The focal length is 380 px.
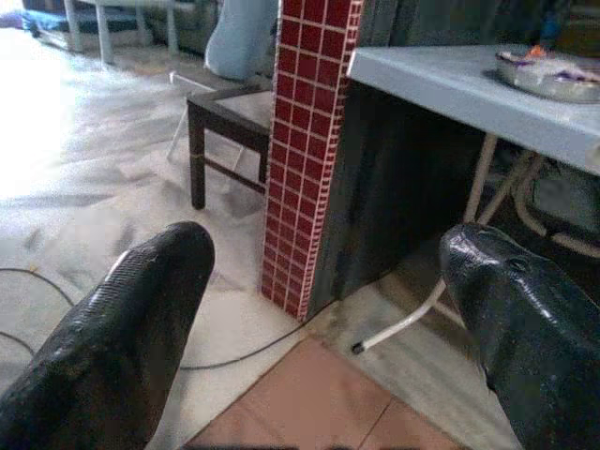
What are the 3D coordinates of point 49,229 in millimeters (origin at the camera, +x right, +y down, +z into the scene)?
(-806, 8, 1215)

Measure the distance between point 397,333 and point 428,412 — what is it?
0.730 feet

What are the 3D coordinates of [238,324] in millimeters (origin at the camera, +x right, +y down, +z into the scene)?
(-173, 263, 1030)

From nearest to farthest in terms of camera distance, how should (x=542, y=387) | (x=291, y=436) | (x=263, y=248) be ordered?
1. (x=542, y=387)
2. (x=291, y=436)
3. (x=263, y=248)

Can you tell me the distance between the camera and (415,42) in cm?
74.0

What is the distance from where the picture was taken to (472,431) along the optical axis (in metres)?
0.873

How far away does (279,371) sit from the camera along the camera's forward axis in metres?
0.940

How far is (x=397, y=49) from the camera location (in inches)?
26.14

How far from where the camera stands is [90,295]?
6.6 cm

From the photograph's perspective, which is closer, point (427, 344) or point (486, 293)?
point (486, 293)

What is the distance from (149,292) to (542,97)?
599mm

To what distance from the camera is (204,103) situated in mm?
1179

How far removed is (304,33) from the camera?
0.688m

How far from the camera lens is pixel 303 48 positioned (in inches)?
27.65

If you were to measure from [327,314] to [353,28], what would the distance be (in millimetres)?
743

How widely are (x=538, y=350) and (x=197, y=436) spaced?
89.4 centimetres

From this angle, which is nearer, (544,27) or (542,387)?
(542,387)

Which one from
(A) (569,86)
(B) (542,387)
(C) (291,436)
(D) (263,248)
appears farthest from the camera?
(D) (263,248)

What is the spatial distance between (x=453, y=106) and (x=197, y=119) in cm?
88.0

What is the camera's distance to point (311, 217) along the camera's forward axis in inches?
34.05

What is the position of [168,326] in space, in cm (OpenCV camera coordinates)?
(-2.6, 1.9, 7.5)

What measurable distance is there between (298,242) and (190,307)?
2.746 feet

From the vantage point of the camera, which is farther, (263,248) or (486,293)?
(263,248)
